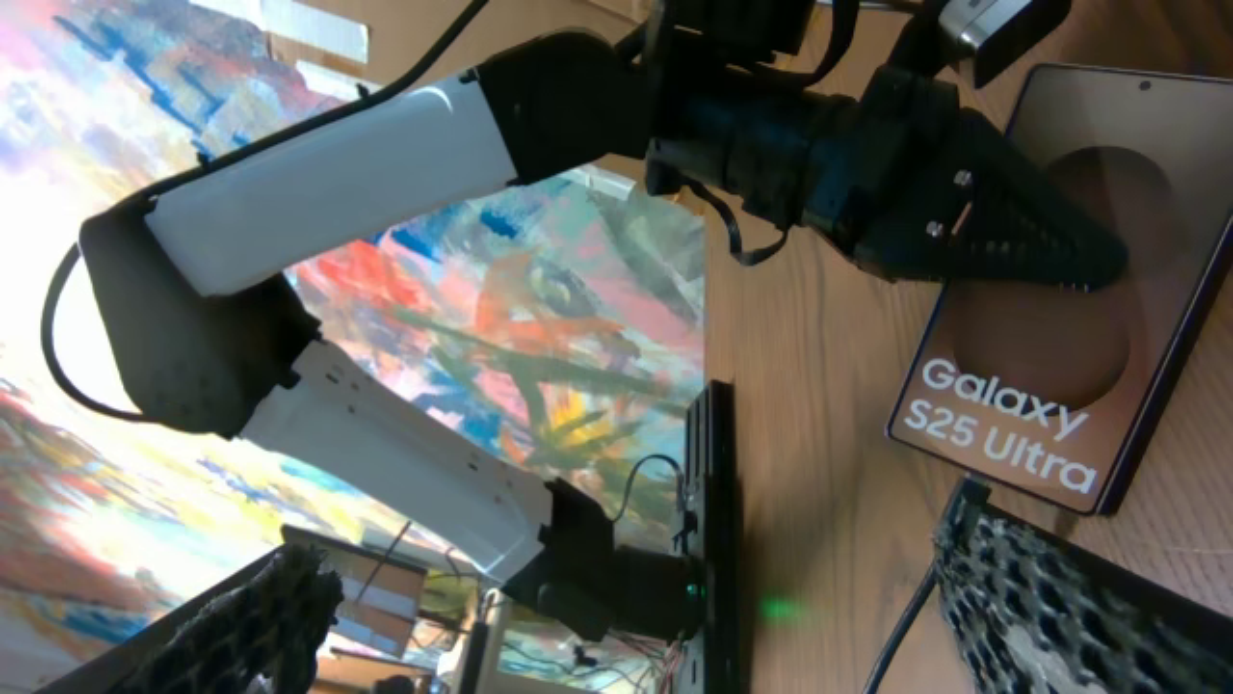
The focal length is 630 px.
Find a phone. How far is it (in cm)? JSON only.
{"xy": [1047, 365], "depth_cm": 24.3}
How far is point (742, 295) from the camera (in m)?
0.636
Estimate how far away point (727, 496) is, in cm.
51.5
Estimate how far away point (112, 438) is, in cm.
177.8
